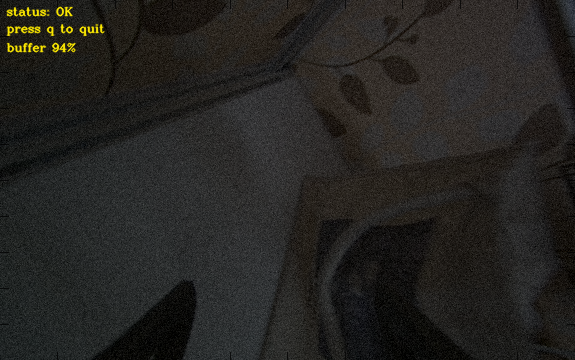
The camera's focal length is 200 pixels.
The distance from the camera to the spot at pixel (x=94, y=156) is 21.3 centimeters.
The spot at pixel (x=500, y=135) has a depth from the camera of 40.3 centimeters.
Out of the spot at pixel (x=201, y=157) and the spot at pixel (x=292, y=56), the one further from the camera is the spot at pixel (x=292, y=56).
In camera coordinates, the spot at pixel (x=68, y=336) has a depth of 16.7 centimeters.
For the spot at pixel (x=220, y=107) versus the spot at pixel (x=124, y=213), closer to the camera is the spot at pixel (x=124, y=213).
